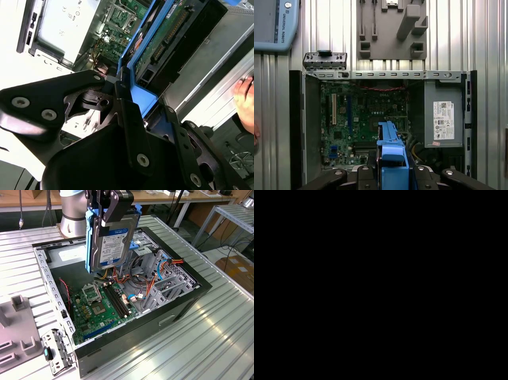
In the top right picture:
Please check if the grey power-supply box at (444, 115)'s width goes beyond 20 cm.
No.

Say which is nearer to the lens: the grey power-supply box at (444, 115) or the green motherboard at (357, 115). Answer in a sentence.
For the grey power-supply box at (444, 115) versus the green motherboard at (357, 115), closer to the camera is the grey power-supply box.

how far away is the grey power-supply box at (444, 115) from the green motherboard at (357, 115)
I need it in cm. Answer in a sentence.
As the crow flies, the green motherboard at (357, 115) to the grey power-supply box at (444, 115) is 23.5 cm.

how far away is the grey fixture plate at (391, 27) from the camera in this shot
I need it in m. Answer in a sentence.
The camera sees the grey fixture plate at (391, 27) at a depth of 0.463 m.

